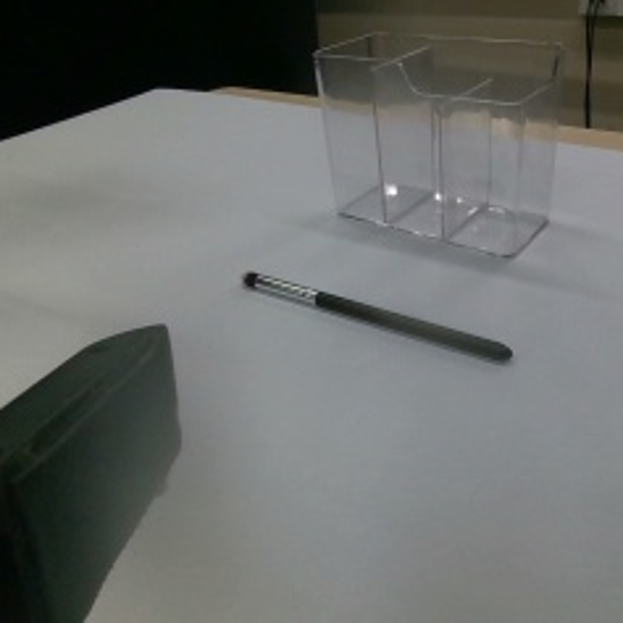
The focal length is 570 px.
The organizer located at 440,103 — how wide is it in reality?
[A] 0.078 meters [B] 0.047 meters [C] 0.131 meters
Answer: [C]
